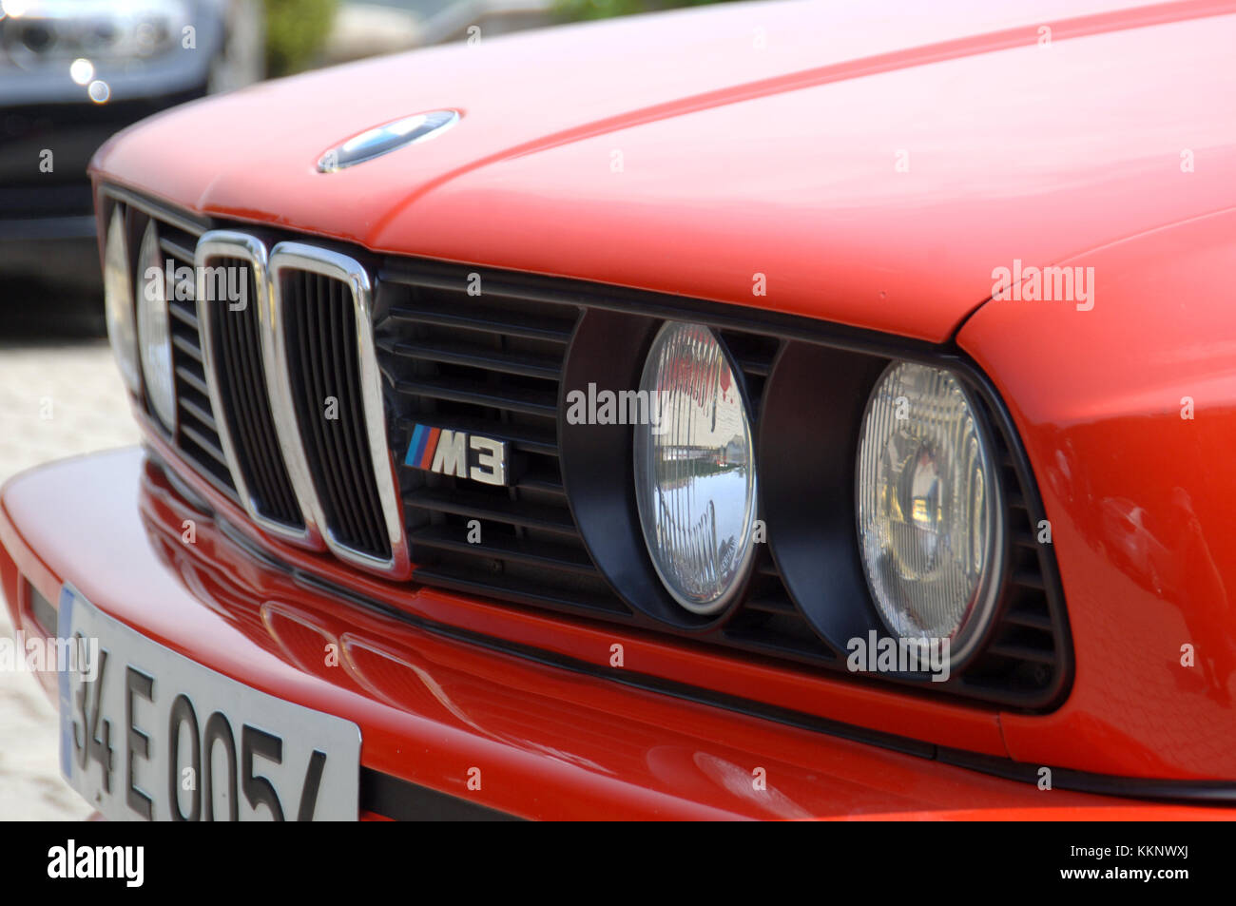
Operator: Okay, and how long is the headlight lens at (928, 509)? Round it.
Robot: About 14 centimeters
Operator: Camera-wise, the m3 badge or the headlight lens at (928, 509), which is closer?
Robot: The headlight lens
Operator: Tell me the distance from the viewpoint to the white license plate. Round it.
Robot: About 122 centimeters
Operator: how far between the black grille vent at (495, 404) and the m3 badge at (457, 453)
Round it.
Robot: About 4 centimeters
